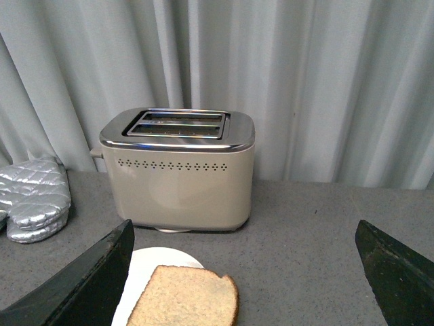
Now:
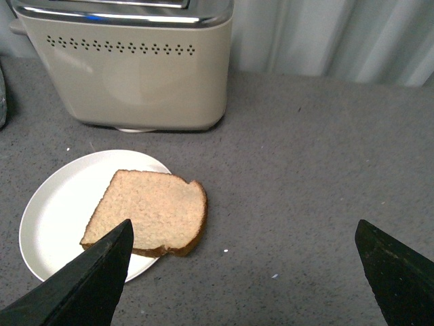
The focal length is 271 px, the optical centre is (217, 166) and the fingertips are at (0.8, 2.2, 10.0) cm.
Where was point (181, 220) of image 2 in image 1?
[215, 312]
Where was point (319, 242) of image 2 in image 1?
out of view
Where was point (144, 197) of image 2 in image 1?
[181, 291]
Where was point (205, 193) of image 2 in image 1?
[236, 286]
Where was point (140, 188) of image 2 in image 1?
[178, 282]
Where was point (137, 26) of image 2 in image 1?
[184, 152]
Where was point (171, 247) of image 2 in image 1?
out of view
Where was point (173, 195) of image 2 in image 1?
[208, 289]
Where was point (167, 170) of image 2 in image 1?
[201, 265]
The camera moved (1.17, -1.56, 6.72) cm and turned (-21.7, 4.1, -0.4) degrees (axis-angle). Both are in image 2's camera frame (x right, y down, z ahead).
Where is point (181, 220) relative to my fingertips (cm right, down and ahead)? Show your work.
In image 1: (215, 312)
Lens distortion: small
Corrected for the turn = (215, 312) rotated by (21.7, -4.1, 0.4) degrees = (196, 198)
Parallax in y = 198 - 220 = -22 px
Pixels from centre = 198 - 166 = 32 px
Depth = (focal length * move down - pixels from centre * move ahead) / parallax = (271 * (-1.56) - 32 * 6.72) / (-22) = (-422.76 - 215.04) / (-22) = -637.8 / (-22) = 29.0 cm
Right of the camera = (x - centre x) * depth / focal length = (181 - 217) * 29.0 / 271 = -3.9 cm
Down from the camera = (y - centre y) * depth / focal length = (220 - 166) * 29.0 / 271 = 5.8 cm
Offset = (right, down, depth) - fingertips = (-3.9, 5.8, 29.0) - (0.8, 2.2, 10.0) = (-4.7, 3.6, 19.0) cm
Between the fingers? no
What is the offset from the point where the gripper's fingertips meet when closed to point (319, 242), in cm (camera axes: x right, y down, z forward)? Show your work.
In image 1: out of view, so can't triangulate
Depth ≈ 32.5 cm
Right of the camera = (x - centre x) * depth / focal length = (319 - 217) * 32.5 / 271 = 12.2 cm
Down from the camera = (y - centre y) * depth / focal length = (242 - 166) * 32.5 / 271 = 9.1 cm
Offset = (right, down, depth) - fingertips = (12.2, 9.1, 32.5) - (0.8, 2.2, 10.0) = (11.4, 6.9, 22.5) cm
Between the fingers? no
